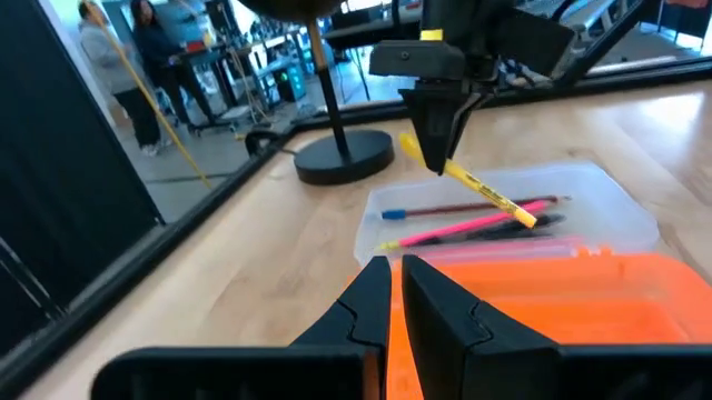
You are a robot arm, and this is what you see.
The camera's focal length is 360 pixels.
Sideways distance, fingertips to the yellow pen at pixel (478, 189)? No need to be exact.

Right: 4 inches

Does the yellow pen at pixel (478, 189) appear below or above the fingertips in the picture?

Above

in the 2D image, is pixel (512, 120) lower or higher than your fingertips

Higher

